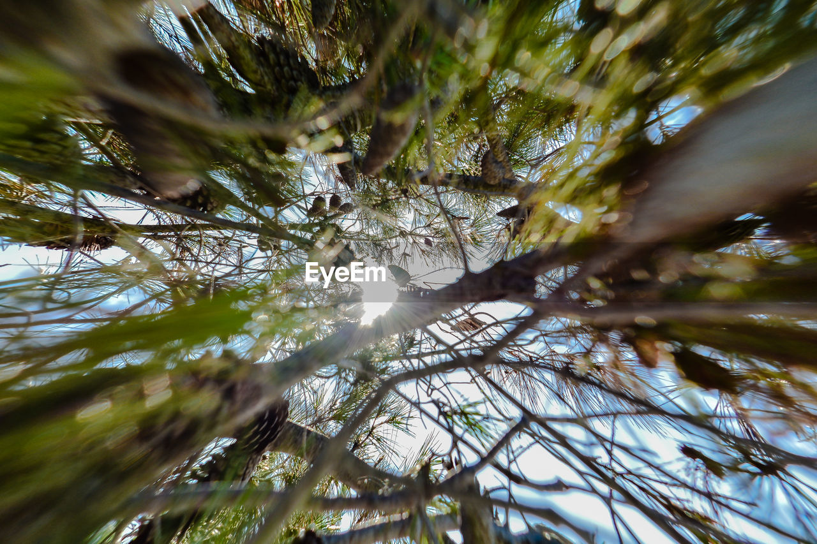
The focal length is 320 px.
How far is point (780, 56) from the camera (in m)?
0.129
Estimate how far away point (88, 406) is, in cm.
13.2
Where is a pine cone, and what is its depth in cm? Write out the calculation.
Pixel: (157, 132)
Edge pixels: (148, 49), (179, 196)
Span in pixels = √((179 − 148)² + (196 − 49)²) = 150 px
Real span ≈ 8.5 cm
Distance = focal length × real span / span in pixels = 320 × 8.5 / 150 = 18.1 cm
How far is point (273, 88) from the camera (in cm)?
25.3
